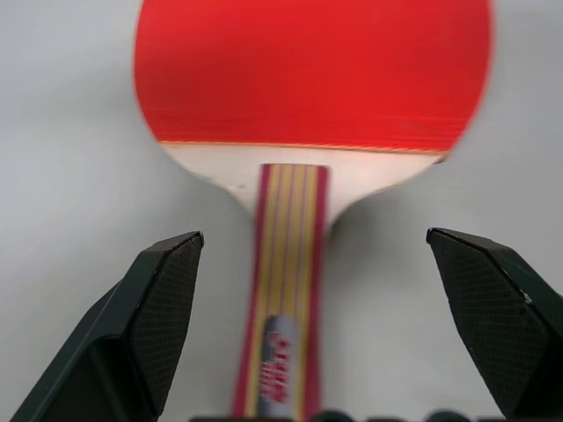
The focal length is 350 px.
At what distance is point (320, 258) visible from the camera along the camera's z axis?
0.125 meters

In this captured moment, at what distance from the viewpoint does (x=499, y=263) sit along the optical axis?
7.3 cm

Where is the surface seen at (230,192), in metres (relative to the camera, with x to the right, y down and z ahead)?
(-0.020, -0.007, 0.145)

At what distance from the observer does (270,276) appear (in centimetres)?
12.3

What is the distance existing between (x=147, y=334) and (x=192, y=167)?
0.304 feet

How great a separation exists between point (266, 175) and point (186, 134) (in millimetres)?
42

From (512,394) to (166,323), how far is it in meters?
0.071

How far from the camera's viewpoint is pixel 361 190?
129 millimetres

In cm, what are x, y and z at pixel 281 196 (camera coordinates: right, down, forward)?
(0.1, -0.5, 13.6)

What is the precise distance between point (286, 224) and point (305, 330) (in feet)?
0.127

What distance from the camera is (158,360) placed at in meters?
0.070

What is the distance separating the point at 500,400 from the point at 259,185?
3.90 inches

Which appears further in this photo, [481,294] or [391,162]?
[391,162]

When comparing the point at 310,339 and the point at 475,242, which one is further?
the point at 310,339

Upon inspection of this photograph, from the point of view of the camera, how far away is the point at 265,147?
14.4 centimetres

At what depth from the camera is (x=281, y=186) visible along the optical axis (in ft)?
0.446

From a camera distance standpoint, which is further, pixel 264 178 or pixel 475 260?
pixel 264 178

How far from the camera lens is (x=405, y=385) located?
117 mm

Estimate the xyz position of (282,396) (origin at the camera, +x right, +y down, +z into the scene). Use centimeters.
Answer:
(0.2, 6.0, 11.1)

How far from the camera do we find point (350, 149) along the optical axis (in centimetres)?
13.1

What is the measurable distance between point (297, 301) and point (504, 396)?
64mm
